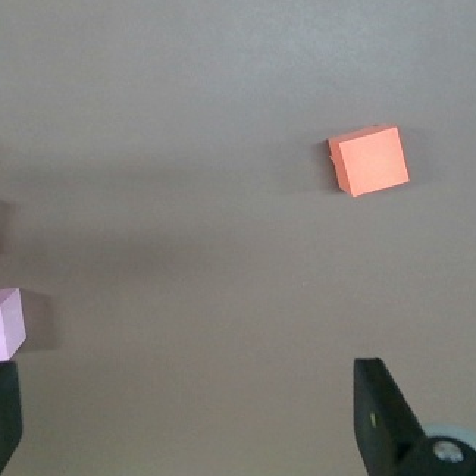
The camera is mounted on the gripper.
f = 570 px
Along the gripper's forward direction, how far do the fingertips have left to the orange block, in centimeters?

About 41.5 cm

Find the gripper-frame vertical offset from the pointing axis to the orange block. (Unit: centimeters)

1.8 cm up

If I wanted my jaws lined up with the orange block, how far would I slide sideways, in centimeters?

15.7 cm right

